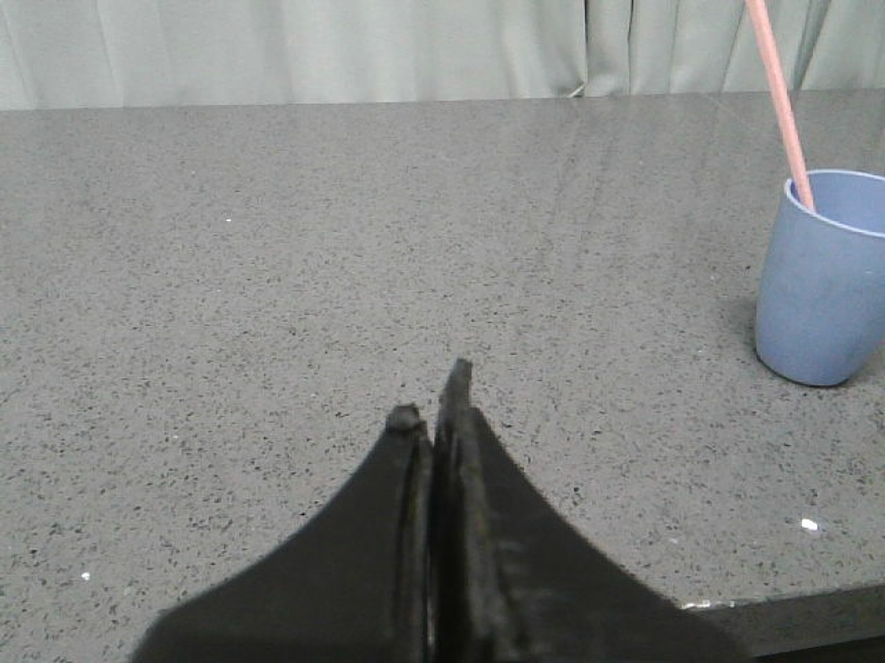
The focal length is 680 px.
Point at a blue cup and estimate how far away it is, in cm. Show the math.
Location: (822, 290)
Edge pixels: (820, 170), (820, 384)
Span in the image = 384 - 170 = 214 px
True span ≈ 11.9 cm
Distance = focal length · true span / span in the image = 680 · 11.9 / 214 = 37.8 cm
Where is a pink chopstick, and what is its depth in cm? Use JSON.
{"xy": [804, 189], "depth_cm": 36.4}
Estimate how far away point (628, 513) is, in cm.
31.5
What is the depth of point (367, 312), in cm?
44.3
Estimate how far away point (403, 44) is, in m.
0.758
